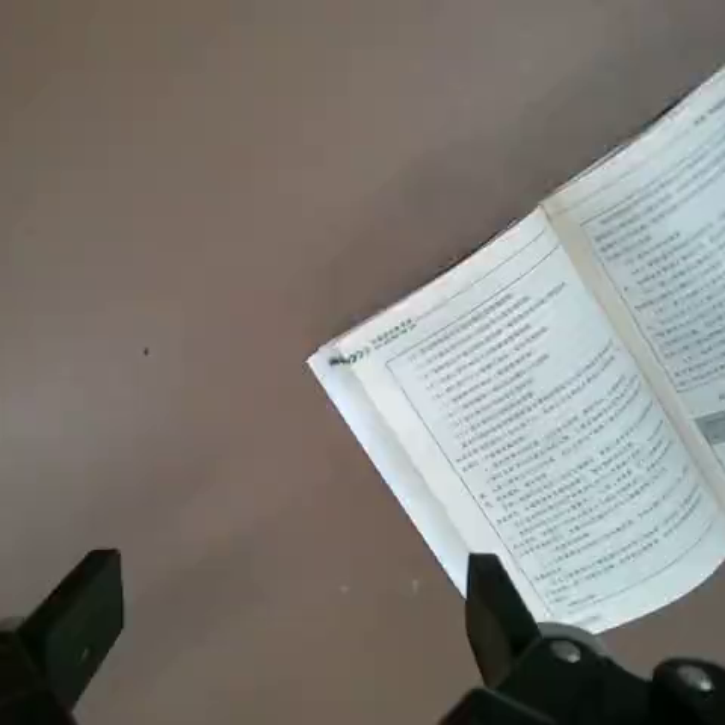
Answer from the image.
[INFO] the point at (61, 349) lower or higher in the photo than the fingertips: higher
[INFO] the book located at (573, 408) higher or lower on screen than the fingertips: higher
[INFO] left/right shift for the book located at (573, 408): 5.6 inches to the right
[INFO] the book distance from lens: 12.8 inches
